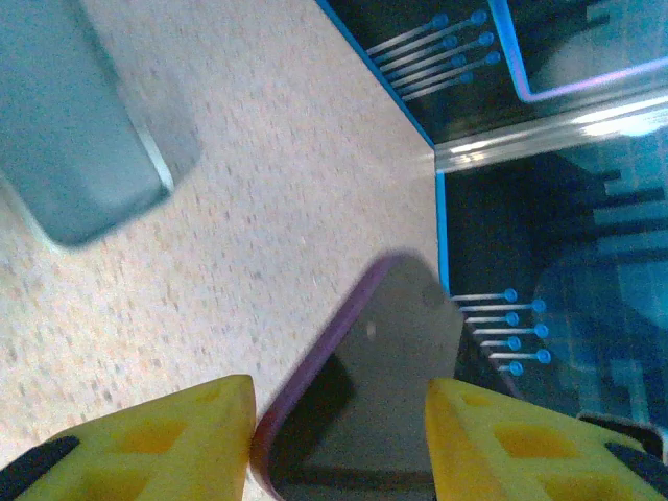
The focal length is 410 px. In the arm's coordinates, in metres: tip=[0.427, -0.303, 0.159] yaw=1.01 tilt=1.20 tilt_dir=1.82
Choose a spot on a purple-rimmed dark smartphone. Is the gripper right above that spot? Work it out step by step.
Purple-rimmed dark smartphone: at (386, 365)
Going straight down, the gripper lands at: (336, 399)
Gap right in the picture ≈ 0.015 m
Gap up in the picture ≈ 0.007 m
Picture right, in the arm's axes = (cos(yaw), sin(yaw)) = (cos(1.01), sin(1.01)) = (0.532, 0.847)
Picture up, in the arm's axes = (-sin(yaw), cos(yaw)) = (-0.847, 0.532)
Move = gap right * picture right + gap up * picture up = 0.015 * (0.532, 0.847) + 0.007 * (-0.847, 0.532) = (0.002, 0.016) m
Goal = tip + move = (0.427, -0.303) + (0.002, 0.016) = (0.429, -0.287) m
Distance to move = sqrt(0.002^2 + 0.016^2) = 0.016 m
Lined up (within 0.02 m)? 0.016 < 0.02, so yes
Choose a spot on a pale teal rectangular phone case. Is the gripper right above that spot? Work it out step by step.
Pale teal rectangular phone case: at (73, 114)
Going straight down, the gripper lands at: (336, 399)
Gap right in the picture ≈ -0.007 m
Gap up in the picture ≈ 0.118 m
Picture right, in the arm's axes = (cos(yaw), sin(yaw)) = (cos(1.01), sin(1.01)) = (0.532, 0.847)
Picture up, in the arm's axes = (-sin(yaw), cos(yaw)) = (-0.847, 0.532)
Move = gap right * picture right + gap up * picture up = -0.007 * (0.532, 0.847) + 0.118 * (-0.847, 0.532) = (-0.104, 0.057) m
Goal = tip + move = (0.427, -0.303) + (-0.104, 0.057) = (0.323, -0.246) m
Distance to move = sqrt((-0.104)^2 + 0.057^2) = 0.119 m
Lined up (within 0.02 m)? 0.119 >= 0.02, so no
